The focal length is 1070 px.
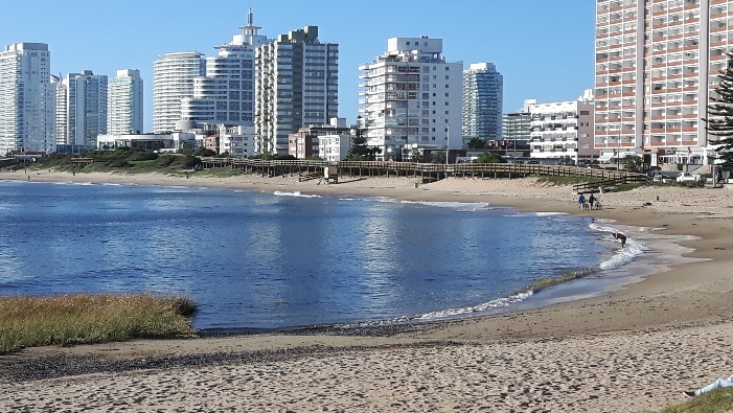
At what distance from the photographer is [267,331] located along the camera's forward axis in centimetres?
2337

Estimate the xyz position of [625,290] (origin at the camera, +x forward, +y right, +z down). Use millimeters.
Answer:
(30015, 6973, 2256)

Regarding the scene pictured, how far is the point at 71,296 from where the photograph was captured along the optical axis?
2661 cm

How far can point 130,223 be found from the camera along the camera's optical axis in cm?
6635

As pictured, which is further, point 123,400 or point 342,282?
point 342,282

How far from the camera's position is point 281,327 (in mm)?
24437

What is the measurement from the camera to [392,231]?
57600 millimetres

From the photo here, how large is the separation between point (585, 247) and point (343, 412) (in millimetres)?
34293

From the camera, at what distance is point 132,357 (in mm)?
19004

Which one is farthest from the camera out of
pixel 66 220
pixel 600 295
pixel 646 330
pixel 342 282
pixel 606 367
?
pixel 66 220

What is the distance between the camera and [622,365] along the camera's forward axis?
16.2 m

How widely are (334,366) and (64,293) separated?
663 inches

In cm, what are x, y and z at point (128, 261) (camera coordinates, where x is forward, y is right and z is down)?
(4194, -955, 222)

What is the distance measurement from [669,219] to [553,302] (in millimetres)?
35973

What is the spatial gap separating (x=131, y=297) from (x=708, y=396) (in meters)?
17.5

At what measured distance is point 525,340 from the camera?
20.6 metres

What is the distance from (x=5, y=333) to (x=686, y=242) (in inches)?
1293

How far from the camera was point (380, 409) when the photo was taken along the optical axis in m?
13.1

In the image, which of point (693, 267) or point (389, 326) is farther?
point (693, 267)

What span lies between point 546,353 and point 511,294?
42.0 ft

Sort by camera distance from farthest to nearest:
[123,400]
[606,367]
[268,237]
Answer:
[268,237]
[606,367]
[123,400]

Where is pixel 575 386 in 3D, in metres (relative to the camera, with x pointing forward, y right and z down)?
(14.57, 2.73, 2.37)
